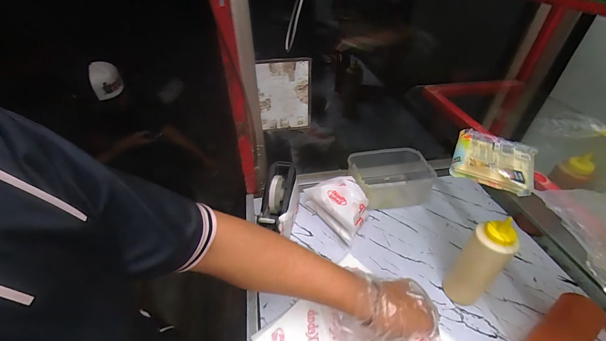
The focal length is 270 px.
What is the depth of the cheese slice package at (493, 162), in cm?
40.1
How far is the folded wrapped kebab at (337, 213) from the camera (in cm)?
64.0
